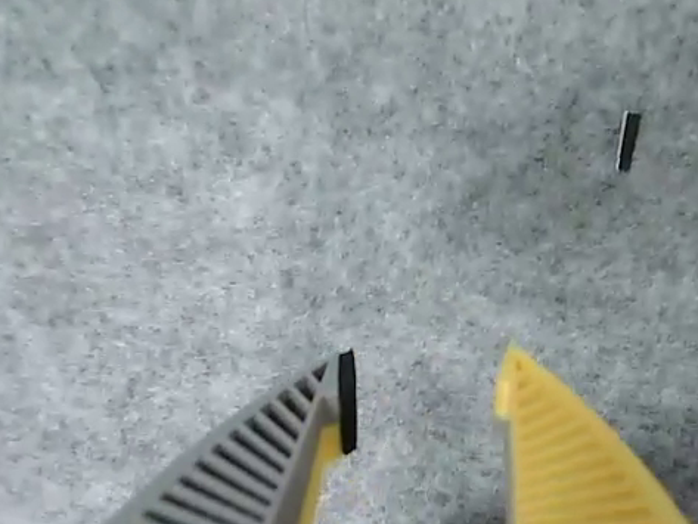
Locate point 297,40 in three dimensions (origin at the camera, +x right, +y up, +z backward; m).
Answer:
(-0.012, 0.050, -0.152)

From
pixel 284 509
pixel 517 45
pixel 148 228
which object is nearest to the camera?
pixel 284 509

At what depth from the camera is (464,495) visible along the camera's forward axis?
0.185 meters

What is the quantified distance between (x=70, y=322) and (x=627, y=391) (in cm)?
14.6

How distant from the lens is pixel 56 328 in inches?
7.05

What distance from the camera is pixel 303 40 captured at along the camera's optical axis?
0.152 m

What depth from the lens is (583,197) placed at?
157 mm

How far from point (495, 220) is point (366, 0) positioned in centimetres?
5.8

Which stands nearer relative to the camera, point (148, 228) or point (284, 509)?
point (284, 509)

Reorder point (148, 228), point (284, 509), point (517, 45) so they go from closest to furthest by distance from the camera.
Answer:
1. point (284, 509)
2. point (517, 45)
3. point (148, 228)

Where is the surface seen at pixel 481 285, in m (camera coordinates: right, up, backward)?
(0.033, -0.006, -0.166)

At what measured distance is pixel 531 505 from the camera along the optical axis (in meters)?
0.089

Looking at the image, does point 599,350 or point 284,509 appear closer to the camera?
point 284,509

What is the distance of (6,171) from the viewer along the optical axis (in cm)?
16.7

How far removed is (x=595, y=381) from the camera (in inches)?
6.77

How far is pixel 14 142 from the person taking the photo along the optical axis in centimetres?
16.5

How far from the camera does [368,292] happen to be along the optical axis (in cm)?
16.9

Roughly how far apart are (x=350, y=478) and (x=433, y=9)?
0.123 m

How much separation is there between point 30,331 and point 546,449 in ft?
0.453

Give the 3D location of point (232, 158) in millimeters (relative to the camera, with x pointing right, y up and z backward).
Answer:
(-28, 25, -162)

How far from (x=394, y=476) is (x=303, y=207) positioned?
79 millimetres

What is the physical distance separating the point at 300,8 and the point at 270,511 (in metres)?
0.108
